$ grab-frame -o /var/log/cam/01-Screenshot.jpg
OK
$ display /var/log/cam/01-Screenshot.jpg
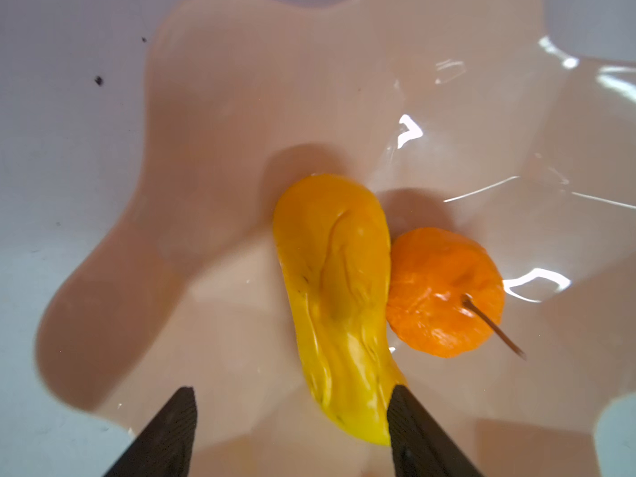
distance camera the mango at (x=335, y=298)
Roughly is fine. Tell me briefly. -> 0.12 metres or so.
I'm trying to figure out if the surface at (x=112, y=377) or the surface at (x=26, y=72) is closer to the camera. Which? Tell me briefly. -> The surface at (x=112, y=377) is the nearer one.
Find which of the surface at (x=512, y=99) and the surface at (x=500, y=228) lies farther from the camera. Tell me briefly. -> It would be the surface at (x=500, y=228).
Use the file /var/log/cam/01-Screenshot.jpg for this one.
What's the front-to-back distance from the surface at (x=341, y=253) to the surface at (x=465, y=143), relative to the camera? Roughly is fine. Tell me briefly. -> Just about 0.03 metres.
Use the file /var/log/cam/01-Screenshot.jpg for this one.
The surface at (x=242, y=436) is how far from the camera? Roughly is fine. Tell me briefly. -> It's roughly 0.14 metres from the lens.
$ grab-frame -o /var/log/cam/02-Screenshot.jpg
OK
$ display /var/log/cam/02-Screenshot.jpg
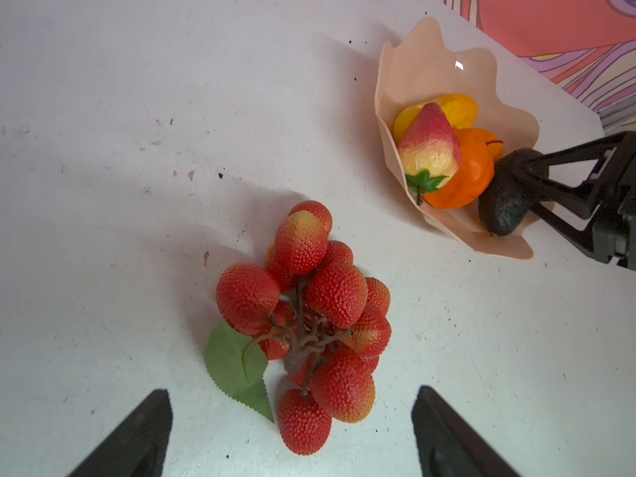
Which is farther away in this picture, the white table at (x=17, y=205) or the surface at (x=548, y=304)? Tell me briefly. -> Farther: the surface at (x=548, y=304)
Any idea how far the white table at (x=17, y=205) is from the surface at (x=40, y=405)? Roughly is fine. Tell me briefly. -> It comes to 0.11 metres.
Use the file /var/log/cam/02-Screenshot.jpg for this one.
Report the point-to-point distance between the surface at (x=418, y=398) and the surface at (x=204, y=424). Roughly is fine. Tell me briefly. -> Close to 0.16 metres.
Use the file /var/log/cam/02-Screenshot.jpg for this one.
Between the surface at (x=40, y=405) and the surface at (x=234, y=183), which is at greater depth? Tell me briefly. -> The surface at (x=234, y=183), by depth.
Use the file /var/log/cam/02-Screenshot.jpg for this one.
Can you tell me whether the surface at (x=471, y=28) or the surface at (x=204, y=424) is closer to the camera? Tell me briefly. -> The nearer one is the surface at (x=204, y=424).
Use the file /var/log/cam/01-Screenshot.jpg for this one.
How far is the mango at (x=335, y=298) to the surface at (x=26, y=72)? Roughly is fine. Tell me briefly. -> I'd say 0.17 metres.
